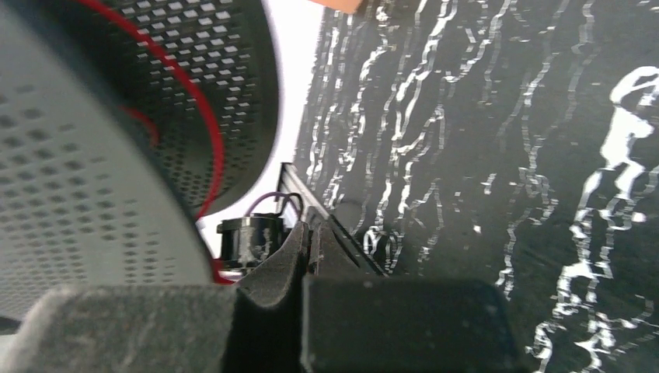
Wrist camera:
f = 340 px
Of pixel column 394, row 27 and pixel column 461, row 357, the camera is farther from pixel column 394, row 27.
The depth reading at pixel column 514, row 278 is 0.22 m.
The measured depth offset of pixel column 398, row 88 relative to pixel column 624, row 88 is 0.20 m.
